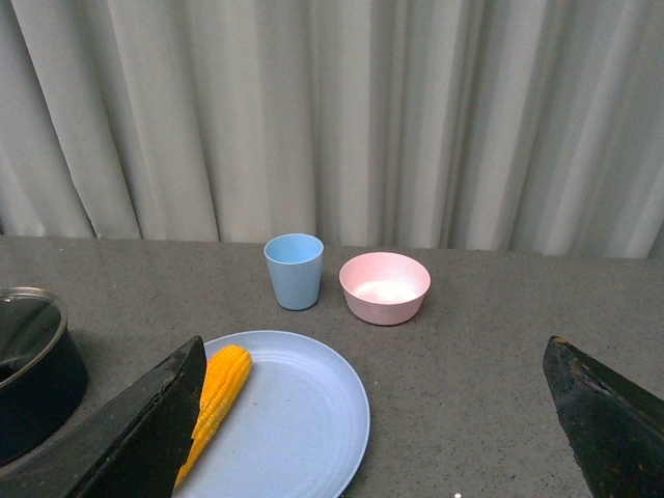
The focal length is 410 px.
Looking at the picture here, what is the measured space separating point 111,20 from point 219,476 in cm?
57.1

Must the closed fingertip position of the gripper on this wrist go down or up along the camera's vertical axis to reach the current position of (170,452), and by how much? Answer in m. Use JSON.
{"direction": "down", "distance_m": 0.017}

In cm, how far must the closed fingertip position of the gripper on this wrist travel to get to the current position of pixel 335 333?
42.0

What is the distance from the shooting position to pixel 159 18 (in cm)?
53.8

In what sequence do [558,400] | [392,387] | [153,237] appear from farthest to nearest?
1. [153,237]
2. [392,387]
3. [558,400]

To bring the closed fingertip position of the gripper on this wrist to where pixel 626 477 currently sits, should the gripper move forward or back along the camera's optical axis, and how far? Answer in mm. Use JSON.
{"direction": "back", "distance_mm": 25}

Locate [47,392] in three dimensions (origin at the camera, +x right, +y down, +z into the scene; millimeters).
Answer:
(-265, 129, 379)

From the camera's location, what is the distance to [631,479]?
0.074 m

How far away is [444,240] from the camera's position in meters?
0.724

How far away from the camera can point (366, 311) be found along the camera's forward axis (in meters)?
0.518

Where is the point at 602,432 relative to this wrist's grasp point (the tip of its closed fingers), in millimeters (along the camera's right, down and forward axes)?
(45, 12, -20)

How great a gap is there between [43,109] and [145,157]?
16.7 centimetres

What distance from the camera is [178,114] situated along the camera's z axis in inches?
23.82

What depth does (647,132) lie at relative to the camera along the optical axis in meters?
0.589

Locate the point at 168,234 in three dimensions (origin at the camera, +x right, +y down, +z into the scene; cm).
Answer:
(-28.6, -3.3, 71.8)

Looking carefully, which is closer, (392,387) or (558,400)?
(558,400)

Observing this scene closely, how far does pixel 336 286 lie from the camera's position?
1.968ft

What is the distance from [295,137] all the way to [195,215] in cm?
22.1

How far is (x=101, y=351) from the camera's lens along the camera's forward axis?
0.494 m

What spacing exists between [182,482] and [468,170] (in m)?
0.574

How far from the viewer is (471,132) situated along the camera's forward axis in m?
0.637

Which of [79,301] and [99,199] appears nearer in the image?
[79,301]

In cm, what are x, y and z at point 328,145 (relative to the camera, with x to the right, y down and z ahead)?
(-0.7, -17.1, 65.0)

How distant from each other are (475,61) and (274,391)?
0.519 m

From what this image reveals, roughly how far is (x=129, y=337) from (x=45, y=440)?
14.4 centimetres

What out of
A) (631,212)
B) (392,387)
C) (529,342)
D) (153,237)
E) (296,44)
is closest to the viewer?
(392,387)
